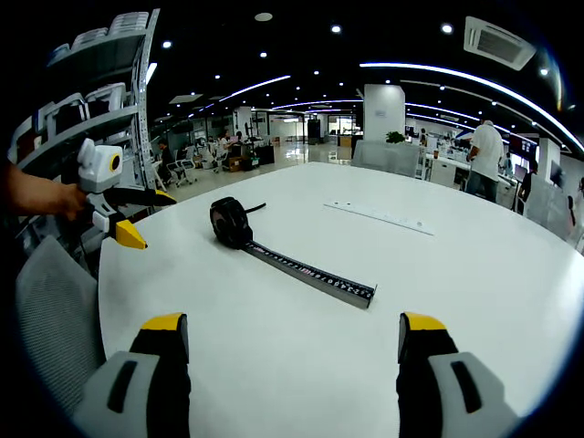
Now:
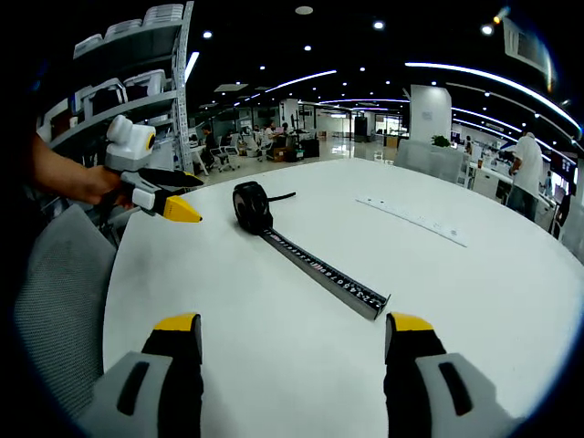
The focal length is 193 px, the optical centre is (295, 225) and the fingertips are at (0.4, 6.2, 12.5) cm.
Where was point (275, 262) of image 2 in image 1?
[260, 271]
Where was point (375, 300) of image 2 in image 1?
[365, 291]
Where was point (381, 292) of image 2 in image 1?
[368, 284]
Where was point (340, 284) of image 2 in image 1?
[331, 283]
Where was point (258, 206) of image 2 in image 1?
[238, 221]
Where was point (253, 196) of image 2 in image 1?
[231, 212]
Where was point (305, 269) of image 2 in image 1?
[293, 274]
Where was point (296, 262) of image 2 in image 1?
[283, 269]
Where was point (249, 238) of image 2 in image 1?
[230, 252]
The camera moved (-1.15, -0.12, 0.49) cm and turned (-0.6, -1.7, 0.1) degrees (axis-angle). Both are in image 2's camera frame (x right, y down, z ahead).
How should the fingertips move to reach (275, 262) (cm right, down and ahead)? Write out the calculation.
Match in image 1: (260, 271)
Lens distortion: small
Corrected for the turn = (260, 271) rotated by (0.6, 1.7, -0.1) degrees = (266, 269)
Disparity in x = 266 − 275 = -9 px, too small to triangulate
Depth by eye ≈ 30.3 cm
Right of the camera = (x − centre x) × depth ÷ focal length = (275 − 295) × 30.3 ÷ 193 = -3.1 cm
Down from the camera = (y − centre y) × depth ÷ focal length = (262 − 225) × 30.3 ÷ 193 = 5.8 cm
From the fingertips = (right, down, depth) − fingertips = (-3.1, 5.8, 30.3) − (0.4, 6.2, 12.5) = (-3.5, -0.4, 17.8) cm
Between the fingers? no
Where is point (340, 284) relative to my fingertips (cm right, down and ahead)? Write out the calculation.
Match in image 1: (331, 283)
Lens distortion: small
Corrected for the turn = (331, 283) rotated by (0.6, 1.7, -0.1) degrees = (337, 281)
Disparity in x = 337 − 340 = -3 px, too small to triangulate
Depth by eye ≈ 23.9 cm
Right of the camera ≈ 5.9 cm
Down from the camera ≈ 7.7 cm
From the fingertips = (right, down, depth) − fingertips = (5.9, 7.7, 23.9) − (0.4, 6.2, 12.5) = (5.5, 1.5, 11.4) cm
Between the fingers? no
